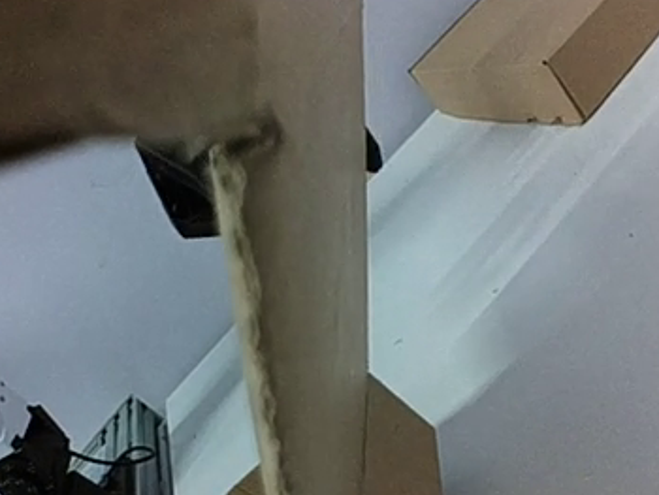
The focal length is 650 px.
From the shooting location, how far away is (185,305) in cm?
74.7

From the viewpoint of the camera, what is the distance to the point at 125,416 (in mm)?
741

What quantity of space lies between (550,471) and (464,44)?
0.471 meters

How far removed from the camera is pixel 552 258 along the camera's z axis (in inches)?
16.19

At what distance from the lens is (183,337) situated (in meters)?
0.757

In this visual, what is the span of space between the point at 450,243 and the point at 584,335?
7.60 inches

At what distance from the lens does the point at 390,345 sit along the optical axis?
0.486 metres

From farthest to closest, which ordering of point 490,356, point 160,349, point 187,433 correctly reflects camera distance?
point 160,349 → point 187,433 → point 490,356

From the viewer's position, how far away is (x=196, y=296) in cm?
74.9

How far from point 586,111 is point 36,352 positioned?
0.643 metres

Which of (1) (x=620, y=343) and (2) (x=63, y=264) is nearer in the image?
(1) (x=620, y=343)

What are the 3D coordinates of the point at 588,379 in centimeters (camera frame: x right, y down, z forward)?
(13.8, 6.8, 32.0)

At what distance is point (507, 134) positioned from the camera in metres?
0.579

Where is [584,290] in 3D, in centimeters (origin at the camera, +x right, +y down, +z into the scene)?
(15.3, 2.4, 36.8)

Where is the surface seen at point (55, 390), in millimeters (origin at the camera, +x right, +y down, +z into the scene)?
(-336, 170, 731)

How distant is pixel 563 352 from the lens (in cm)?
34.7

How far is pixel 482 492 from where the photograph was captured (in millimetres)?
320

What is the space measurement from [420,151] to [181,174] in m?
0.416

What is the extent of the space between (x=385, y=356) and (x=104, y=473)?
0.383 metres

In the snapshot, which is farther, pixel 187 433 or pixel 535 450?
pixel 187 433

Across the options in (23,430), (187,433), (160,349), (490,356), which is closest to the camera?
(490,356)

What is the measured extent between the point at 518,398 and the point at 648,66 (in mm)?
308
